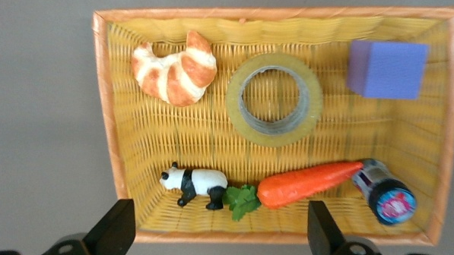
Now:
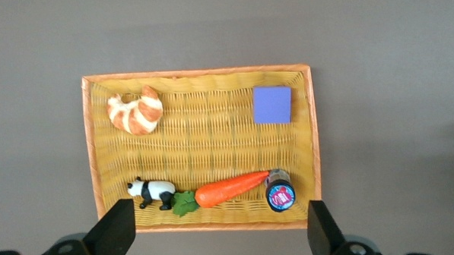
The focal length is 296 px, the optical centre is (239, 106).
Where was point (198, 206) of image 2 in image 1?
[260, 206]
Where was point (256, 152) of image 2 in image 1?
[344, 134]
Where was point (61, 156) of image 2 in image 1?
[63, 129]
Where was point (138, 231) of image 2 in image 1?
[180, 239]
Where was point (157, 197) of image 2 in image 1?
[204, 193]
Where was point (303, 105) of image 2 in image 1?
[437, 72]
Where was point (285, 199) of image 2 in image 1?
[401, 209]
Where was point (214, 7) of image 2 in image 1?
out of view
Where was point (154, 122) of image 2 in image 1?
[204, 88]
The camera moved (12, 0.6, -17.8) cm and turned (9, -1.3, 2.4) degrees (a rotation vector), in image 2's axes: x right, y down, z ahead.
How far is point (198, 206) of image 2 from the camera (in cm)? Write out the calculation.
Match in image 1: (260, 206)
Lens distortion: small
Corrected for the turn = (260, 206) rotated by (-9, 1.3, -2.4) degrees = (274, 260)
Disparity in x = 274 − 198 = 76 px
Pixels from centre = 274 − 239 = 35 px
Depth = (focal length × move right − pixels from centre × move ahead) ÷ disparity = (296 × 12 − 35 × (-17.8)) ÷ 76 = (3552 − (-623)) ÷ 76 = 4175 ÷ 76 = 54.9 cm
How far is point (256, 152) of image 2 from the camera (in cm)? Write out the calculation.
Match in image 1: (344, 134)
Lens distortion: small
Corrected for the turn = (344, 134) rotated by (-9, 1.3, -2.4) degrees = (357, 178)
Disparity in x = 357 − 256 = 101 px
Pixels from centre = 357 − 239 = 118 px
Depth = (focal length × move right − pixels from centre × move ahead) ÷ disparity = (296 × 12 − 118 × (-17.8)) ÷ 101 = (3552 − (-2100.4)) ÷ 101 = 5652.4 ÷ 101 = 56.0 cm
